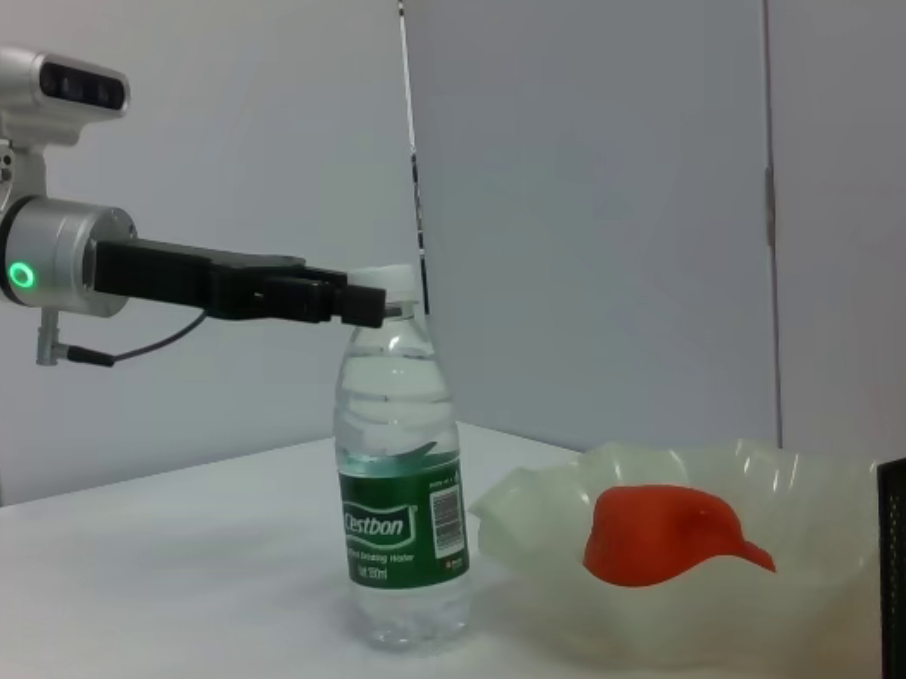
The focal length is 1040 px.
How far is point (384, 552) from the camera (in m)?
0.48
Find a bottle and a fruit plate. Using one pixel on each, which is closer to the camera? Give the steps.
Bottle: pixel (399, 490), depth ≈ 47.4 cm
Fruit plate: pixel (683, 604), depth ≈ 42.4 cm
Depths: 42.4 < 47.4
Answer: fruit plate
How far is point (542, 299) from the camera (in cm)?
85.8
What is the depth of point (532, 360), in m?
0.88
